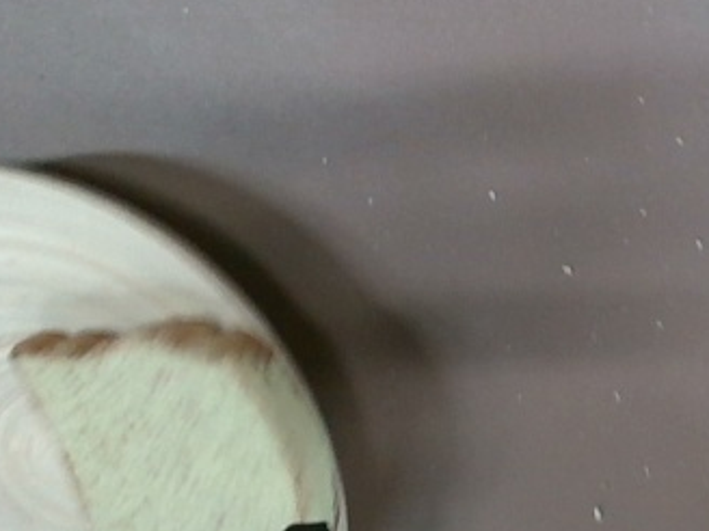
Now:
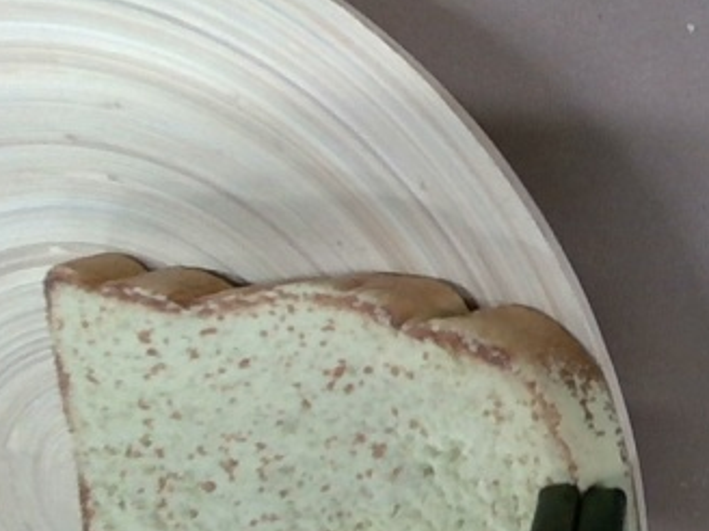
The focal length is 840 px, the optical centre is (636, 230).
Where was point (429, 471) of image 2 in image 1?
[210, 414]
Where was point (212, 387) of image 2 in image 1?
[110, 391]
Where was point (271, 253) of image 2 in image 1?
[123, 321]
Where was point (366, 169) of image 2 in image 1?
[153, 274]
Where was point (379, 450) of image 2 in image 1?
[188, 408]
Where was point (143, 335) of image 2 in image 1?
[69, 372]
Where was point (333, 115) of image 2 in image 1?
[129, 251]
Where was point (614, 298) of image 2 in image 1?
[323, 311]
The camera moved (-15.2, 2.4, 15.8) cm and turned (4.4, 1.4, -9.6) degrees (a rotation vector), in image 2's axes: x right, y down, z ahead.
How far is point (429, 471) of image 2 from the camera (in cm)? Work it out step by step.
Match in image 1: (210, 414)
Lens distortion: small
Corrected for the turn = (210, 414) rotated by (-4.4, -1.4, 9.6) degrees = (145, 407)
Parallax in x = 145 - 429 = -284 px
Pixels from centre = 145 - 636 = -491 px
Depth = (focal length * move right - pixels from centre * move ahead) / parallax = (840 * (-15.2) - (-491) * 15.8) / (-284) = (-12768 - (-7757.8)) / (-284) = -5010.2 / (-284) = 17.6 cm
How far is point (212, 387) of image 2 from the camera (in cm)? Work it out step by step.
Match in image 1: (110, 391)
Lens distortion: too large to triangulate
Depth ~ 18.2 cm
